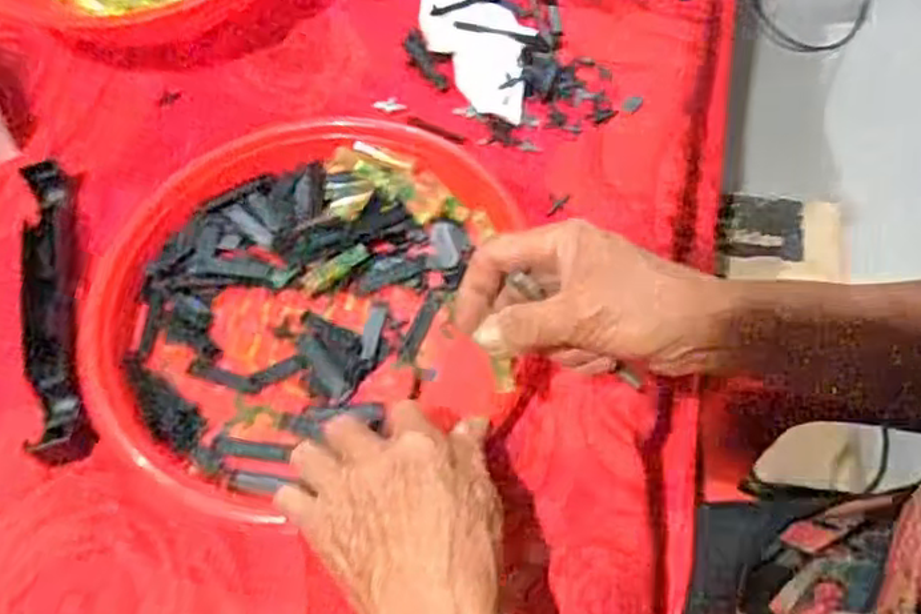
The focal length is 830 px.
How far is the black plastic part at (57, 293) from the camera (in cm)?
48.7
